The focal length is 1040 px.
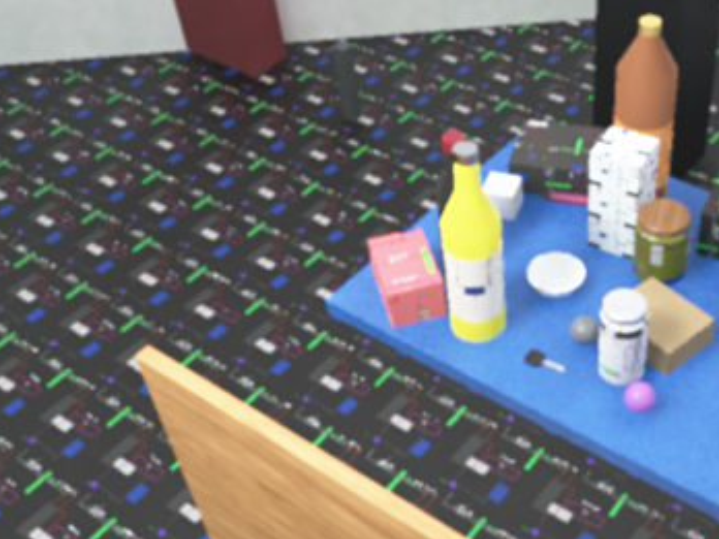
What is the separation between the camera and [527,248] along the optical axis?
1.546 meters

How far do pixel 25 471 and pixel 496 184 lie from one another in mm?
1504

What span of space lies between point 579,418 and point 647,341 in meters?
0.138

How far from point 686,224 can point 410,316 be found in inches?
15.98

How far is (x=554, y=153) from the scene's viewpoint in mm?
1614

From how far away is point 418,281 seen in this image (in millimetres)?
1428

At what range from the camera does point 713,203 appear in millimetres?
1444

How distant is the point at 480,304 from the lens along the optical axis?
137.2 centimetres

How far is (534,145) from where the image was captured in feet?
5.369

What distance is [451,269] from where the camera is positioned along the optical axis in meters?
1.350

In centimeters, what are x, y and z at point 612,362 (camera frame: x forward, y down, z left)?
(129.8, 12.0, -32.2)

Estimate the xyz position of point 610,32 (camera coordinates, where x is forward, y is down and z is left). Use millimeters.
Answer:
(2775, -654, -683)

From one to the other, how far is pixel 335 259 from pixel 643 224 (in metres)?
1.648

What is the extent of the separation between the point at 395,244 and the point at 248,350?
1.336 metres

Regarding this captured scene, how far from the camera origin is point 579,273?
1.463 meters

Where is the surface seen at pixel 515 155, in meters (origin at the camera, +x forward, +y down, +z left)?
(1.622, -0.180, -0.245)

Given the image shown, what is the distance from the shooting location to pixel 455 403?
253.1 centimetres
